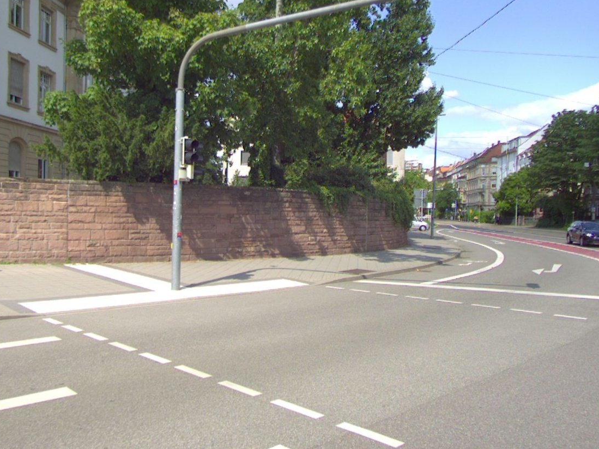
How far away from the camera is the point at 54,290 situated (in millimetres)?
10230

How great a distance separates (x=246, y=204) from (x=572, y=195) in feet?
235

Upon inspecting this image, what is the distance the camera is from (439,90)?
3524 cm

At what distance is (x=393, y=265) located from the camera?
1840cm

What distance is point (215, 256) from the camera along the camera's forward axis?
1724 cm

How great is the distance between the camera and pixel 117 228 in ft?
50.0

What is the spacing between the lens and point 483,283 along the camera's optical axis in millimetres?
14642

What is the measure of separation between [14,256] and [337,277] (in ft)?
28.7

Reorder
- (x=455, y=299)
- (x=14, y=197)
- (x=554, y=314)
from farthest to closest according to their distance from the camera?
(x=14, y=197) → (x=455, y=299) → (x=554, y=314)

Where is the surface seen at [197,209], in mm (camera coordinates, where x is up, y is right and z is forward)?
(451, -3222, 16738)

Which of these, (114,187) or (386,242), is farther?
(386,242)

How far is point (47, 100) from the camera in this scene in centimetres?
1579

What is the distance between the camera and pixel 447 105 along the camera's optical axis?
117 ft

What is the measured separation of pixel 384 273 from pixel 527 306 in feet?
20.0

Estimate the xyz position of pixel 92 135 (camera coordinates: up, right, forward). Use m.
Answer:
(2.45, -5.86, 14.65)

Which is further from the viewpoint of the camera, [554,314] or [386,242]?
[386,242]

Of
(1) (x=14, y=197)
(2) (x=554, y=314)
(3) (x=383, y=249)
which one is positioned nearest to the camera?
(2) (x=554, y=314)

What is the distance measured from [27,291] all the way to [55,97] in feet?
26.4

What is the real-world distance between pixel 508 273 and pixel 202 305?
1094 cm

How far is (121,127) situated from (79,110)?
5.57 ft

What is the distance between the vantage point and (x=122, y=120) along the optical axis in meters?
13.8

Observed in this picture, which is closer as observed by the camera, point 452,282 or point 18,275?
point 18,275

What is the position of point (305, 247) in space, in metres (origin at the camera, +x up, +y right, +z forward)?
(-0.82, 0.18, 20.14)
